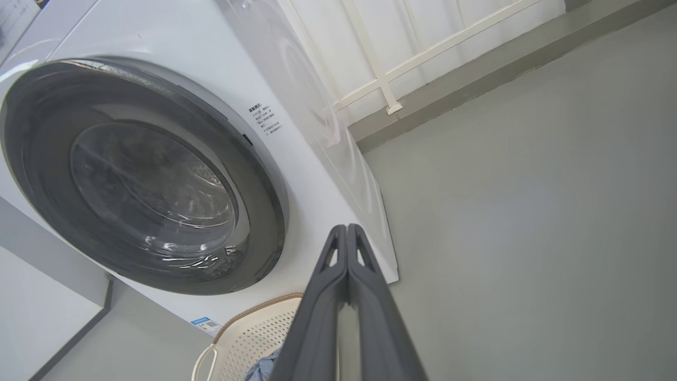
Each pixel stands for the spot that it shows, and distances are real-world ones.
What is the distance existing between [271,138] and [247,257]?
0.760 ft

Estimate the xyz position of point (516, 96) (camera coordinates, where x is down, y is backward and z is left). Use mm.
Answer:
(-324, -913, -633)

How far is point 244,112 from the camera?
0.37 meters

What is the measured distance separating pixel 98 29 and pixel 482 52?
1320 millimetres

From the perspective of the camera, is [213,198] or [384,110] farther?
[384,110]

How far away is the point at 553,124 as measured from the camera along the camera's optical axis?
0.72 meters

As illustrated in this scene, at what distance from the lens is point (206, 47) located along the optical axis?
32.6 centimetres

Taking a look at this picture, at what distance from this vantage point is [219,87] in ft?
1.16

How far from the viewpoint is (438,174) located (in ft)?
2.69

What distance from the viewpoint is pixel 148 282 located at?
0.55 m

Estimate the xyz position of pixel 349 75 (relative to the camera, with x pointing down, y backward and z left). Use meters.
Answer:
(-0.494, -1.154, -0.061)

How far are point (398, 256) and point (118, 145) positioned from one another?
620 mm

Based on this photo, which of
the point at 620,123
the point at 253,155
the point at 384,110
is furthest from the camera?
the point at 384,110

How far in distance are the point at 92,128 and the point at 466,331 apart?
0.70m

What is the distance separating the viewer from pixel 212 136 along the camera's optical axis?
35.4 cm

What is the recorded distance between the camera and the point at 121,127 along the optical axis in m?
0.42

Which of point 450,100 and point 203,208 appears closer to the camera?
point 203,208

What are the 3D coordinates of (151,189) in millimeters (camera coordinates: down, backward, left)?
(1, -510, 358)

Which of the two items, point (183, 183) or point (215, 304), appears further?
point (215, 304)

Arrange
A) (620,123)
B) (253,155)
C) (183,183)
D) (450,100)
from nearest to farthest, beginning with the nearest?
(253,155) < (183,183) < (620,123) < (450,100)

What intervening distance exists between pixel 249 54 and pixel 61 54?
0.26 meters

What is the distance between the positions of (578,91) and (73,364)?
2297 mm

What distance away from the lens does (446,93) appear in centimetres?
106.6
